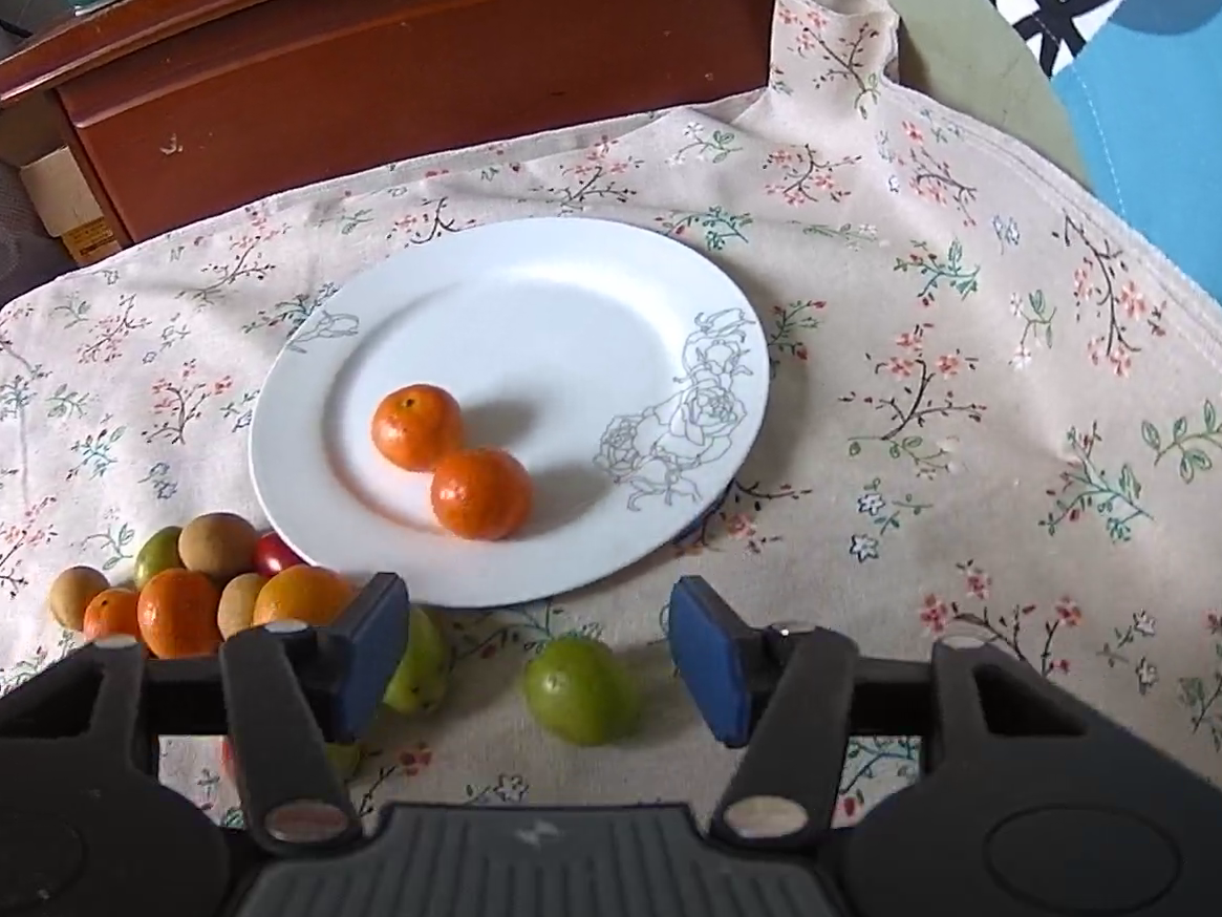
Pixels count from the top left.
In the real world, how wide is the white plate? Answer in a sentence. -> Side to side, the width of the white plate is about 20.0 cm.
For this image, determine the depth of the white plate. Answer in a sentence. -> The distance from the camera to the white plate is 31.3 cm.
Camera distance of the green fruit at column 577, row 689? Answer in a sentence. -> The estimated depth of the green fruit at column 577, row 689 from the camera is 19.5 cm.
